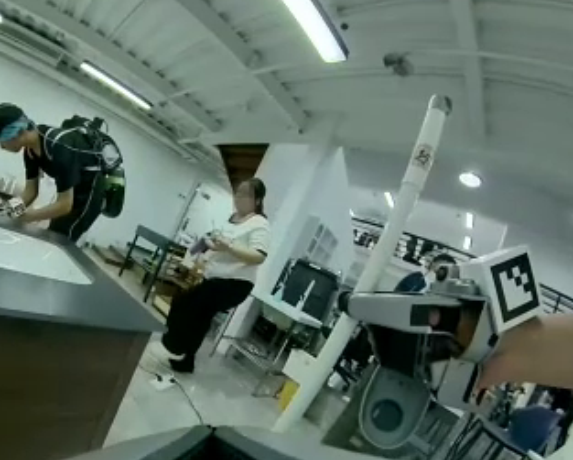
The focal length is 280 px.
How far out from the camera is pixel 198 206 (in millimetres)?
5059

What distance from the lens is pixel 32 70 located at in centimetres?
301.8

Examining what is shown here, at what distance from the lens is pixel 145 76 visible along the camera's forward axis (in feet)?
10.918

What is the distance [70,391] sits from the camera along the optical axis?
0.376 m

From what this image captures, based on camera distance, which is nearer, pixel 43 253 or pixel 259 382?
pixel 43 253

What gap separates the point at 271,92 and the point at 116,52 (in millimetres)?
2094

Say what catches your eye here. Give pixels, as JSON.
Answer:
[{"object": "broom handle", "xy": [421, 175]}]

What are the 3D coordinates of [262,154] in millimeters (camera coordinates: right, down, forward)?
(-339, -1164, 4374)

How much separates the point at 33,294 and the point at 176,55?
3.567 metres

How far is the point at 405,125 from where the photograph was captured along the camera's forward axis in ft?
9.257

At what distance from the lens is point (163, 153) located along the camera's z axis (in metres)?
4.729

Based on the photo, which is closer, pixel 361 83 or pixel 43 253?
pixel 43 253

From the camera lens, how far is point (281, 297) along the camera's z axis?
285.9 cm

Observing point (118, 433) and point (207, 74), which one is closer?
point (118, 433)

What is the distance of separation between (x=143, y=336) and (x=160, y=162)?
15.873 ft

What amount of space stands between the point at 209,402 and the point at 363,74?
9.565ft

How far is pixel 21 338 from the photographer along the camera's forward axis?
11.35 inches

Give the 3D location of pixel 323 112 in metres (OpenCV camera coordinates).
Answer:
(0.449, -1.344, 3.284)
